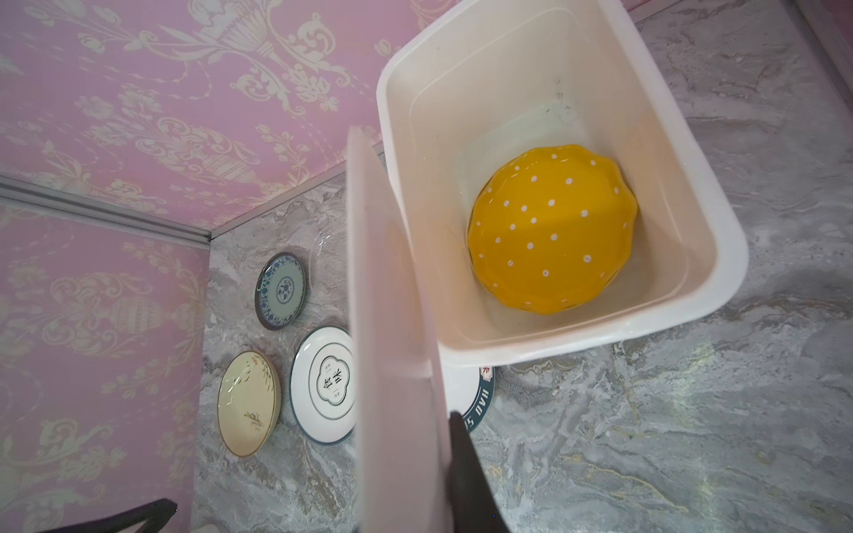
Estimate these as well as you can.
From where this photo was taken, how far away is the orange plate in meters? 0.368 m.
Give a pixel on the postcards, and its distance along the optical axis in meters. I can't spot any postcards.
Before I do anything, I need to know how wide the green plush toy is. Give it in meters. No green plush toy in view, so I can't say.
